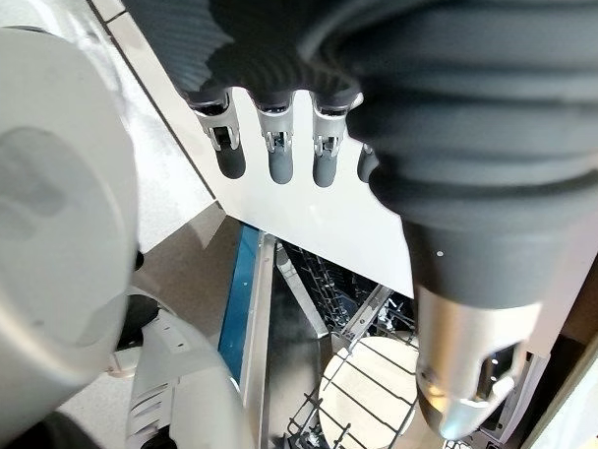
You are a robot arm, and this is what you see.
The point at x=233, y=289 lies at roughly 53.4 cm from the camera.
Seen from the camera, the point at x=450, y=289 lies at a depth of 6.8 cm.
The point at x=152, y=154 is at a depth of 71.0 cm.
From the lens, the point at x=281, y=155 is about 18.5 cm away.
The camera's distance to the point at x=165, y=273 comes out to 76.9 cm.
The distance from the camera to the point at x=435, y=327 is 7.6 cm.
